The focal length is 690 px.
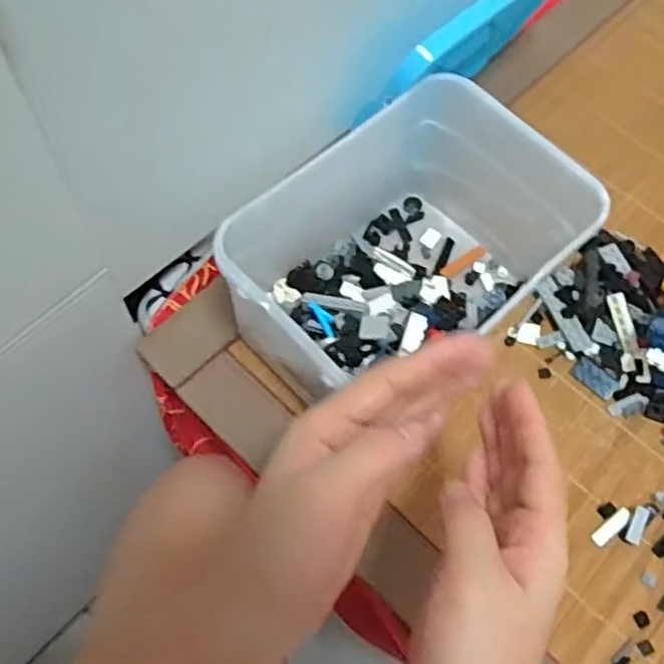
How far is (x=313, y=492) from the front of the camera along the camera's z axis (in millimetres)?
269

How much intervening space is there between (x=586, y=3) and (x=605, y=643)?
57.4cm

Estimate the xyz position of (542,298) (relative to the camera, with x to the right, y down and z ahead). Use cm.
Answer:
(15.8, -2.5, 51.8)

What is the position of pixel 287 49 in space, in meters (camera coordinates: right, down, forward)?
(-0.035, -0.224, 0.547)

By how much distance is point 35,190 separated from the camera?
1.170ft

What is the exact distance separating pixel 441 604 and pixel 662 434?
29.2 centimetres

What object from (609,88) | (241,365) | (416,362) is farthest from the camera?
(609,88)

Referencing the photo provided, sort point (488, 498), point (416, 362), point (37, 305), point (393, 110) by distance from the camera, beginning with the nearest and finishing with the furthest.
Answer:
point (416, 362), point (488, 498), point (37, 305), point (393, 110)

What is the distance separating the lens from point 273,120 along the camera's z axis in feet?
1.787

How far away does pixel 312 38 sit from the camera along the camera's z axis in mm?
566

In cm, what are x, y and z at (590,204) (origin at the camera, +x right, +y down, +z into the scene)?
(16.3, -8.1, 43.6)

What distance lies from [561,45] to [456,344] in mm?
469

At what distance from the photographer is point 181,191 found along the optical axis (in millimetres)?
478

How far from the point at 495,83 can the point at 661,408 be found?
32.1cm

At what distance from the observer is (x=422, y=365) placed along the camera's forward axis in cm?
29.6

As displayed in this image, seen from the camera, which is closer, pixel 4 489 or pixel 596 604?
pixel 596 604

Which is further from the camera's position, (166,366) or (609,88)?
(609,88)

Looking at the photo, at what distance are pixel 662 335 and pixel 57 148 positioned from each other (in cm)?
38.7

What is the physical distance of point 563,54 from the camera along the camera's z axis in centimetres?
64.2

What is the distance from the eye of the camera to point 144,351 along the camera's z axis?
49.4cm

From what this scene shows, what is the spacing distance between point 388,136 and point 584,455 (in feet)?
0.839

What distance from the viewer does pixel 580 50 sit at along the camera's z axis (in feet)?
2.117

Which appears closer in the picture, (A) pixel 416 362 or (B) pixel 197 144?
(A) pixel 416 362
